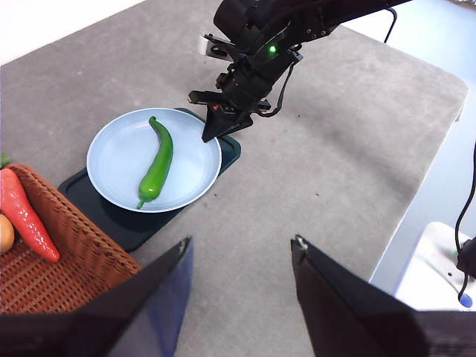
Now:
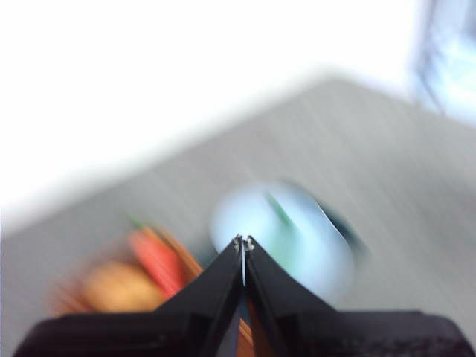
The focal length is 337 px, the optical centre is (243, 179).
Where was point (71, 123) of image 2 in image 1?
out of view
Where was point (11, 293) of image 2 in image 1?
out of view
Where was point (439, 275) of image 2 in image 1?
[310, 173]
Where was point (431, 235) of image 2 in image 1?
[305, 136]
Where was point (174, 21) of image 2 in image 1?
out of view
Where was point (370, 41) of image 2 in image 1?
out of view
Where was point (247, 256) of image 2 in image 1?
on the gripper
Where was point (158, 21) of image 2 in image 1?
out of view
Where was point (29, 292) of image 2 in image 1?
out of view
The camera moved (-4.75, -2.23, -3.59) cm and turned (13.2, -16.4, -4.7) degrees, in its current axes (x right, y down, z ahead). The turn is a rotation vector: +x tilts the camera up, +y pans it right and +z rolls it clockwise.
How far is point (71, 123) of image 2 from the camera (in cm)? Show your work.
Same point in image 1: out of view, so can't triangulate
Depth by eye ≈ 69.0 cm
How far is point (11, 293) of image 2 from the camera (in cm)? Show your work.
Same point in image 1: out of view, so can't triangulate
Depth by eye ≈ 58.1 cm
